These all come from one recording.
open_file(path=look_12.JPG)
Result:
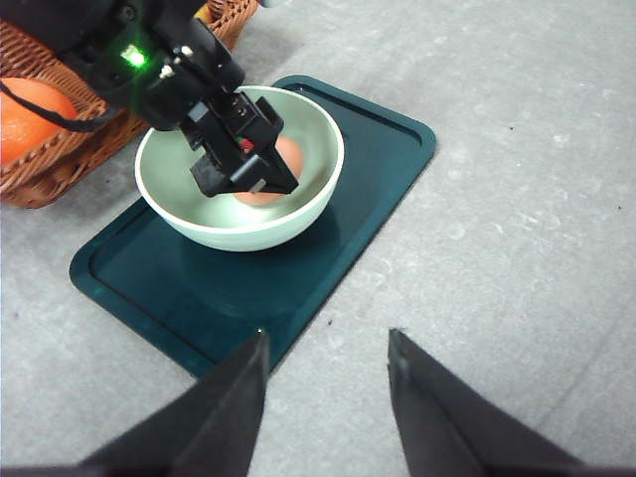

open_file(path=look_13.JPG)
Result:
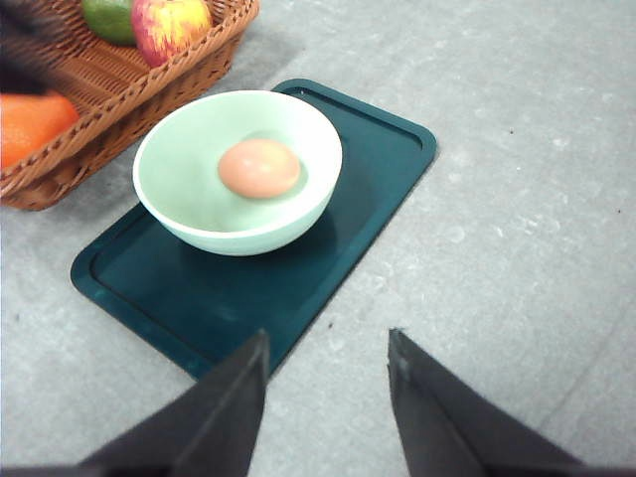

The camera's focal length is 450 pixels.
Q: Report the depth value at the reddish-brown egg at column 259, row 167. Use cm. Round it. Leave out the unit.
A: 32
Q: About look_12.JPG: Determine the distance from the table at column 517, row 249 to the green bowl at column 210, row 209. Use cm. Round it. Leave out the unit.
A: 22
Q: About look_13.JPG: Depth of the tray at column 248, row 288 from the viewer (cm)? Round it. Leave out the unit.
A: 31
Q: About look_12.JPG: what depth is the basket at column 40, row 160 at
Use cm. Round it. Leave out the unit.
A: 29
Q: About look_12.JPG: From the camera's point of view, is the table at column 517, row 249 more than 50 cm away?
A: no
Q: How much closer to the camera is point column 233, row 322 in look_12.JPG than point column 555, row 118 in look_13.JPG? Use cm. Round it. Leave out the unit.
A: 12
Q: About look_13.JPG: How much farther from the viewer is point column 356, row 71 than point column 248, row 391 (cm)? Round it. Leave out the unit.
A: 35
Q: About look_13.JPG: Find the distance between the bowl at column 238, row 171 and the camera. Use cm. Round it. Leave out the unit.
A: 32
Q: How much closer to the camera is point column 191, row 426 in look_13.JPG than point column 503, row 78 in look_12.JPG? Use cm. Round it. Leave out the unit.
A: 36
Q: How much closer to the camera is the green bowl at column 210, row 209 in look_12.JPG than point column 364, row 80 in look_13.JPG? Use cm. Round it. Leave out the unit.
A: 11
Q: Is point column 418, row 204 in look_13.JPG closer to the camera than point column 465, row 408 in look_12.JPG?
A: no
